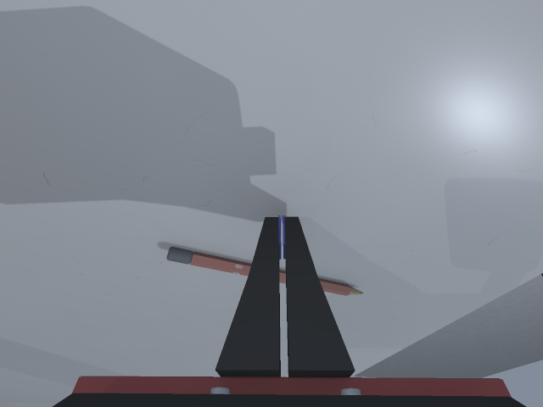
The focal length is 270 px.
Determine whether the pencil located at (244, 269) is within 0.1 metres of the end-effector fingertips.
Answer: Yes.
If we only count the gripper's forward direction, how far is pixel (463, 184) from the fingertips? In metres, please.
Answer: It's 0.007 metres.
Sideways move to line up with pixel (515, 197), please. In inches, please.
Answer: About 4.4 inches to the right, I think.
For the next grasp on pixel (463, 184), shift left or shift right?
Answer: Looks like right.
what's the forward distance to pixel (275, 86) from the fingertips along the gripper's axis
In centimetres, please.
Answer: Still 0.6 centimetres.
